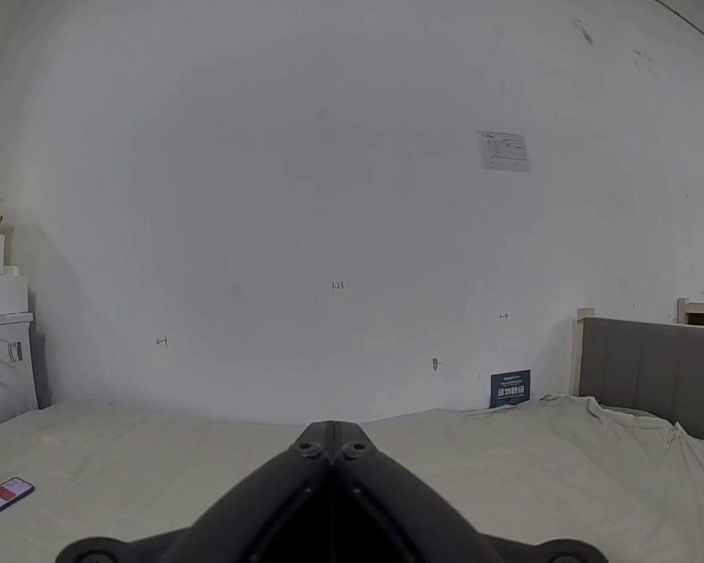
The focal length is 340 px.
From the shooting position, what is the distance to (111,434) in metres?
0.798

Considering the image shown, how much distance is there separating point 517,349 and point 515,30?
1.477m

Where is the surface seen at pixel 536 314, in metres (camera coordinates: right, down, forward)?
(0.718, 0.129, 1.215)

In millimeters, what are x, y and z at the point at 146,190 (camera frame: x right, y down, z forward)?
(-773, -344, 1116)

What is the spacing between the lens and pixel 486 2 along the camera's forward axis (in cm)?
124.6

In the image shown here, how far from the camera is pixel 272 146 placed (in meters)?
1.154

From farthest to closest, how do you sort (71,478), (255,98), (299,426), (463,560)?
(255,98), (299,426), (71,478), (463,560)

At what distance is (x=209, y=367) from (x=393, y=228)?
81.2 cm

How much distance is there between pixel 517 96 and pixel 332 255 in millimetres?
1060

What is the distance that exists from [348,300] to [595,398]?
965mm

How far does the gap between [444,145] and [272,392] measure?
1.100 metres

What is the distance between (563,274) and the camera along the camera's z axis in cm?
122.8

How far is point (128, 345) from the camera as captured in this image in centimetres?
110.1

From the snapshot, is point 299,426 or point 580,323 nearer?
point 299,426

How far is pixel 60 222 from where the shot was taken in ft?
3.563

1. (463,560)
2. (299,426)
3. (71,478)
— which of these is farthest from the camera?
(299,426)

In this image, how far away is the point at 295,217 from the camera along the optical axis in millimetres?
1156

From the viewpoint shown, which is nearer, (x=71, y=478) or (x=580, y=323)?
(x=71, y=478)

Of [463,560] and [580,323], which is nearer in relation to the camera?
[463,560]

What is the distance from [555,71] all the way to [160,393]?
2.217m

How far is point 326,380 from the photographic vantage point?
115.0 cm

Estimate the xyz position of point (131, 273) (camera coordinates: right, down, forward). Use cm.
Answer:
(-82.0, -2.6, 110.8)

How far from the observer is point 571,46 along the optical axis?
127.6 cm
